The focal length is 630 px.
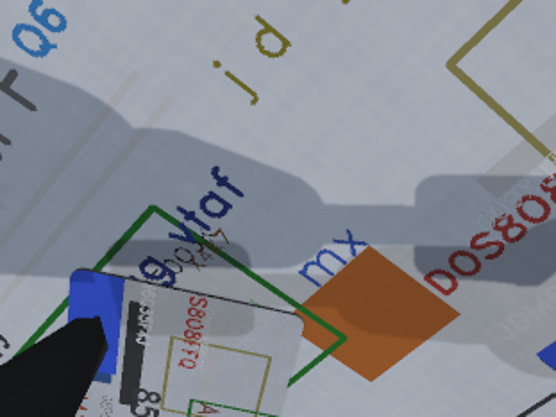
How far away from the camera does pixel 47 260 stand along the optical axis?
0.505 ft

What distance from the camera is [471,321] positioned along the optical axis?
0.145 metres

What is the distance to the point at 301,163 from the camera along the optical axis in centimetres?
12.9

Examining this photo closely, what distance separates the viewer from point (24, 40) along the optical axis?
0.405 ft

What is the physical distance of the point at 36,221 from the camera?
0.148 m

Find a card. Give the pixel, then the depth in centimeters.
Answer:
(177, 399), 17.3 centimeters

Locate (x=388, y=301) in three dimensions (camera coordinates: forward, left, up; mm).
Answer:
(145, -26, -21)

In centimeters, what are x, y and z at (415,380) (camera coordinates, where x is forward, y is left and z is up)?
(15.8, -3.4, -4.2)

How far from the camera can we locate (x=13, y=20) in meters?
0.121

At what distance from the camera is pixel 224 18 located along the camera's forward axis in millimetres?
114

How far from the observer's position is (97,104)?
0.129 meters
